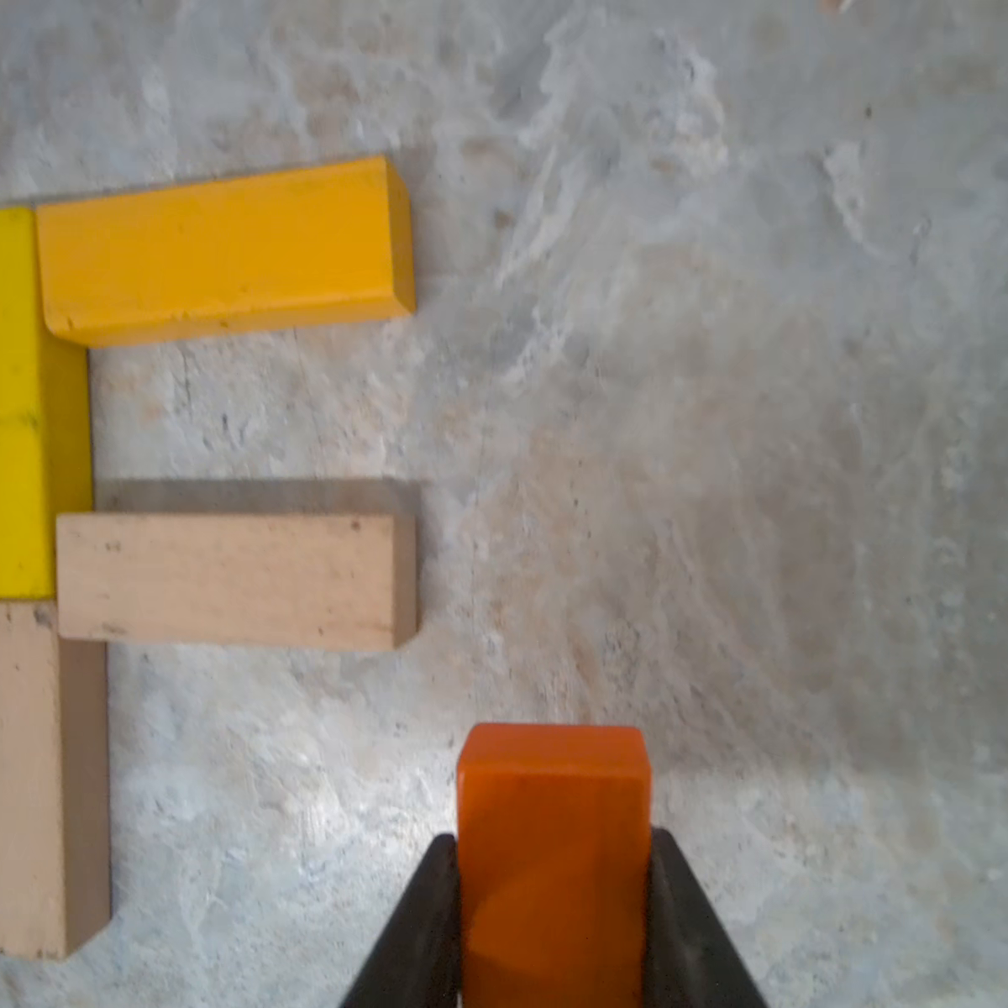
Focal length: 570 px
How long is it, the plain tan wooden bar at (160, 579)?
Approx. 0.092 m.
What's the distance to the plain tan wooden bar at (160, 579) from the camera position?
Approx. 0.141 m.
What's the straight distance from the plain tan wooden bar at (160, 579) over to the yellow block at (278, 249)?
Approx. 0.080 m.
